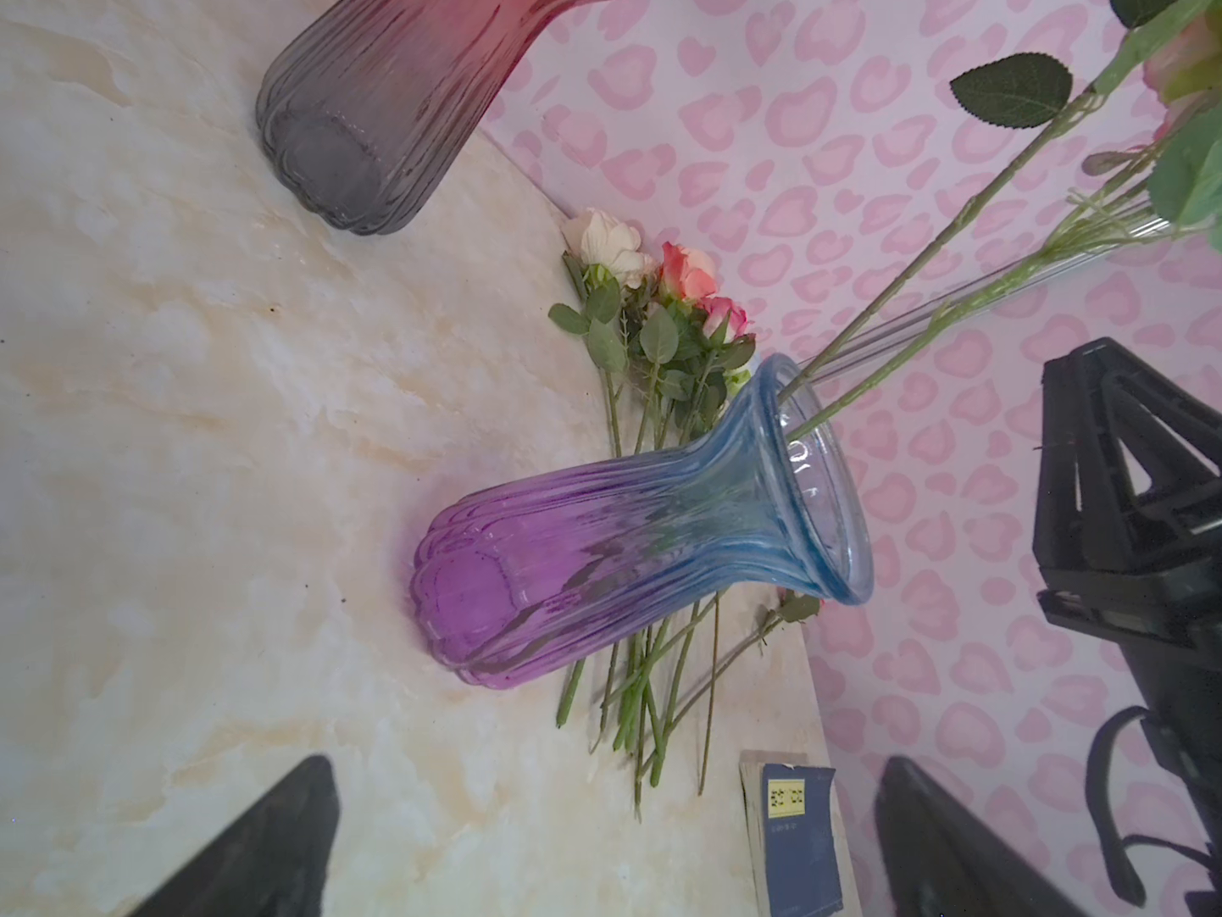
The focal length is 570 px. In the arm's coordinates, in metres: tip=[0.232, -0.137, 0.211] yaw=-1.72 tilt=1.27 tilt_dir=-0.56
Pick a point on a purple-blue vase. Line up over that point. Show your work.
Purple-blue vase: pixel (557, 561)
Spot straight below the gripper: (126, 845)
Error right in the picture ≈ 0.098 m
Error up in the picture ≈ 0.105 m
Picture right, in the arm's axes = (cos(yaw), sin(yaw)) = (cos(-1.72), sin(-1.72)) = (-0.149, -0.989)
Picture up, in the arm's axes = (-sin(yaw), cos(yaw)) = (0.989, -0.149)
Move = error right × picture right + error up × picture up = 0.098 × (-0.149, -0.989) + 0.105 × (0.989, -0.149) = (0.089, -0.113) m
Goal = tip + move = (0.232, -0.137) + (0.089, -0.113) = (0.321, -0.250) m
Length of the move = √(0.089² + (-0.113)²) = 0.144 m
Lined up already (within 0.02 m)? 0.144 ≥ 0.02, so no
